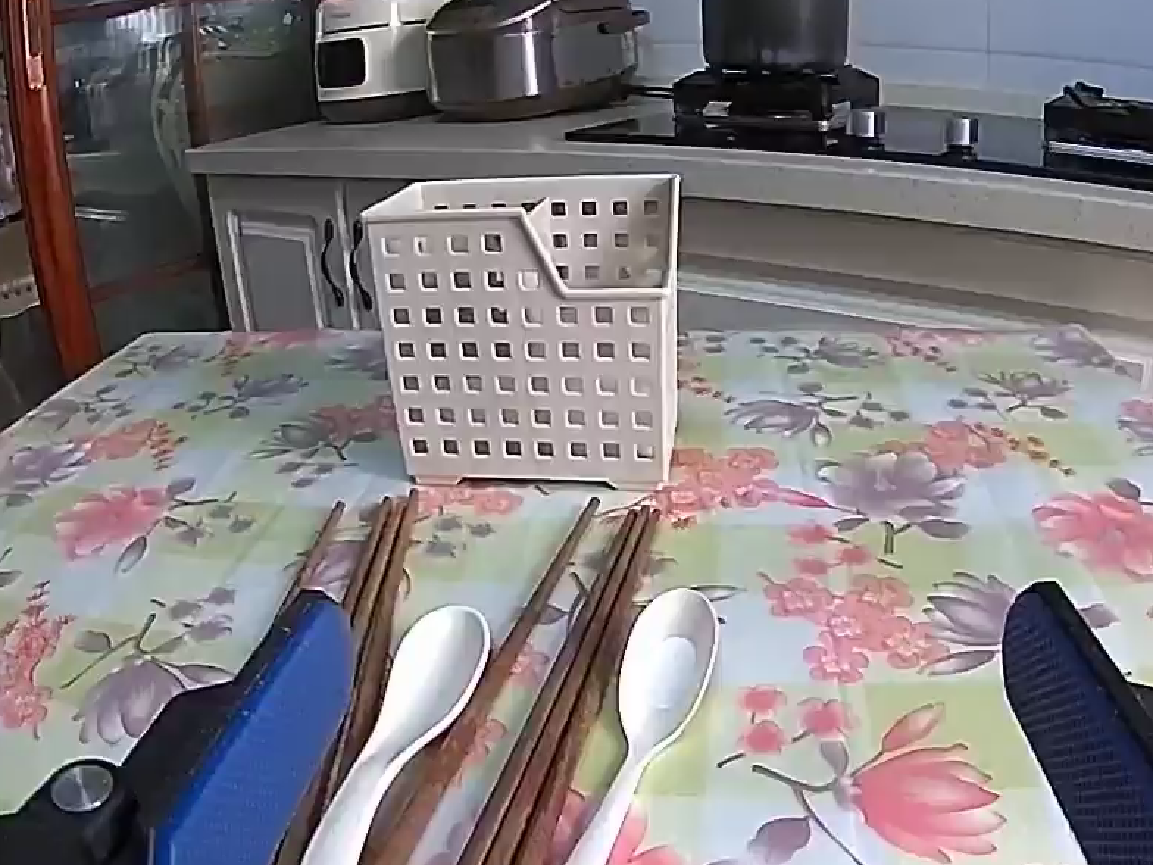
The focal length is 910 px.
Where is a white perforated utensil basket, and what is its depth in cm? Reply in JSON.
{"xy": [522, 297], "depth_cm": 42.3}
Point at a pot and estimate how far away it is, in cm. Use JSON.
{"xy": [775, 5], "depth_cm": 102.2}
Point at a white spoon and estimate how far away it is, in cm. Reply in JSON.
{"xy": [669, 655], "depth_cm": 32.8}
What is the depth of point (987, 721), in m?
0.298
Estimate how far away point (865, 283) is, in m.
0.854
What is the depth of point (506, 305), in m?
0.426
